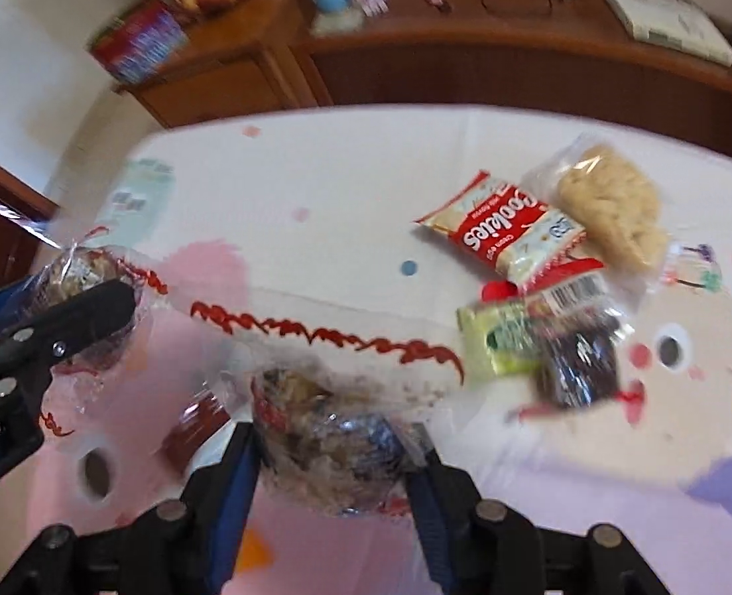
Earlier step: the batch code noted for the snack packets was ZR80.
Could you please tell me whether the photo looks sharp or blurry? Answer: The photo looks somewhat blurry, with soft edges in many places.
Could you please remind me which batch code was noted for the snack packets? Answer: ZR80
Quick check: how far is the spot at pixel (562, 510) from the foil-wrapped snack at pixel (328, 449)? Answer: 6.4 inches
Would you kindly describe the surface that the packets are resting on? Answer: They are on a table with a pale covering decorated with colourful spots and shapes.
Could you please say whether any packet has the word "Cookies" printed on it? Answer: Yes, one does.
Find the difference in distance from the camera, the spot at pixel (44, 175) versus the spot at pixel (94, 487). Answer: 50.1 inches
Along the viewing direction, how far away is the foil-wrapped snack at pixel (328, 449)? Answer: 3.7 inches
